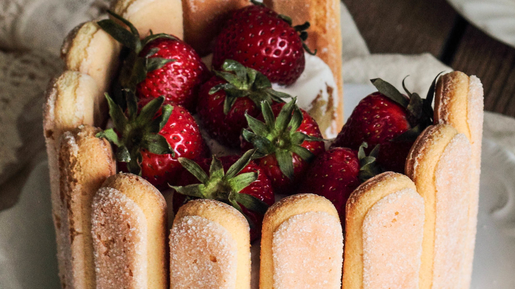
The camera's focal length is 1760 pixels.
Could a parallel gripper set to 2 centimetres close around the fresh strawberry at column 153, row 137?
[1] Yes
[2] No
[2]
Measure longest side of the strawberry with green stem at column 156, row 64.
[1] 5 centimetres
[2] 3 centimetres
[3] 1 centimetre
[1]
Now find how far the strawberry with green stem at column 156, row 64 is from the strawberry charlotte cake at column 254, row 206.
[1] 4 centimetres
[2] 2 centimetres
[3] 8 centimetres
[3]
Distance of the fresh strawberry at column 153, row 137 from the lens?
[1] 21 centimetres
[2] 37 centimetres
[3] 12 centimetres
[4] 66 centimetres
[4]
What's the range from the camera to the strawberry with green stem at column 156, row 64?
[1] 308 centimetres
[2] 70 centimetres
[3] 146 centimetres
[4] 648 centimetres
[2]
